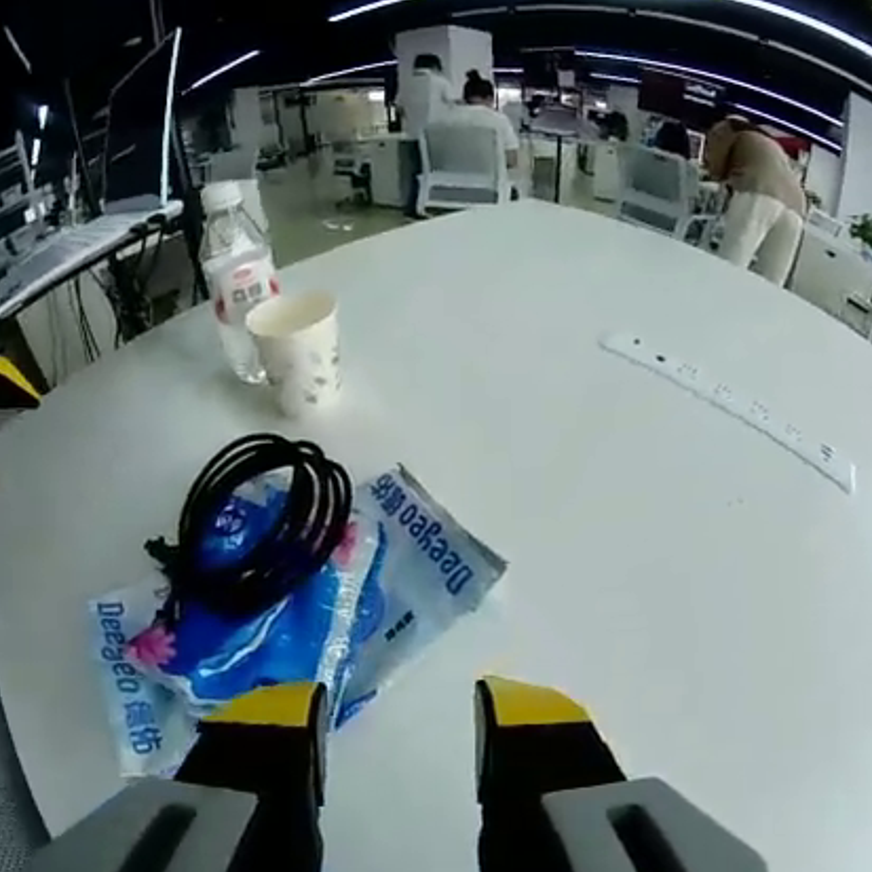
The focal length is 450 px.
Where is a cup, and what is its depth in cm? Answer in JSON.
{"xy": [286, 336], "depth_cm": 27.1}
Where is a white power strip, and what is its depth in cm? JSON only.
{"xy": [628, 347], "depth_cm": 38.1}
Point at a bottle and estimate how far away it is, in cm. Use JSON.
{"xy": [233, 254], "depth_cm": 29.0}
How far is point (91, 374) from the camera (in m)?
0.442
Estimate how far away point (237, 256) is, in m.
0.292
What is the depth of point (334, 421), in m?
0.331
